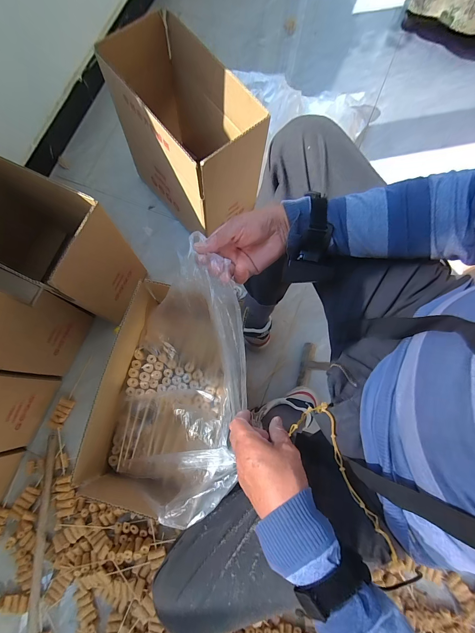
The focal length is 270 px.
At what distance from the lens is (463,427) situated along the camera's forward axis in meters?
0.245

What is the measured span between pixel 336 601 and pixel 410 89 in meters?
1.508

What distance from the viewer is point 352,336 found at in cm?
42.6

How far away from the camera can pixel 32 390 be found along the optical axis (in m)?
0.642

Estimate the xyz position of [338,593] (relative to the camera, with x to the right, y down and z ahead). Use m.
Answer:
(0.085, 0.236, 0.209)

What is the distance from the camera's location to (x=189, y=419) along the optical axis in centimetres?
43.8

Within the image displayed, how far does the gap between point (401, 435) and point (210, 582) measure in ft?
1.027

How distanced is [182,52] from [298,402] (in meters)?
0.870

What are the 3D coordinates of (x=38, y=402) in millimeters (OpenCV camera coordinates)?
(-531, 233, 677)

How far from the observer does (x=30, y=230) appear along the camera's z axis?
77.3cm

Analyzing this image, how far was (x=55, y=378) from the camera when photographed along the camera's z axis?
0.718 meters

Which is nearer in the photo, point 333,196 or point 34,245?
point 333,196

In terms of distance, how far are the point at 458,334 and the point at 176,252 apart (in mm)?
791

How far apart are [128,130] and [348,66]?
36.41 inches

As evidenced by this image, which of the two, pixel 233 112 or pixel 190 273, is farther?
pixel 233 112

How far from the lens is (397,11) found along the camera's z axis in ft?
4.167

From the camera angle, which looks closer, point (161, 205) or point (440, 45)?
point (161, 205)

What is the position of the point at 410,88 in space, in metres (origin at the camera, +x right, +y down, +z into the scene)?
(0.622, -0.810, 1.151)

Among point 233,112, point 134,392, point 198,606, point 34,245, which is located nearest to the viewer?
point 198,606

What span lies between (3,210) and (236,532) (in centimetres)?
91.5

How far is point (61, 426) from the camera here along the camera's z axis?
69.5cm

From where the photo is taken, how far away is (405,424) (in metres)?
0.283

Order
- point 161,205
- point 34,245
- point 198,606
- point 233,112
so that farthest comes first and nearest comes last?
point 161,205 > point 34,245 > point 233,112 > point 198,606
